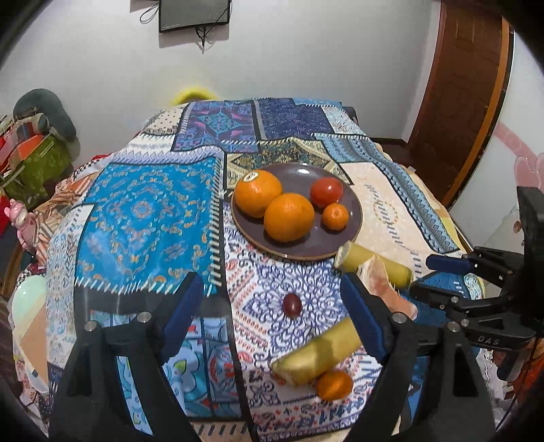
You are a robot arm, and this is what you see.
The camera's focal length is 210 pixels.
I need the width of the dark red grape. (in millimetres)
Around 22 mm.
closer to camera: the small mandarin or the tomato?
The small mandarin.
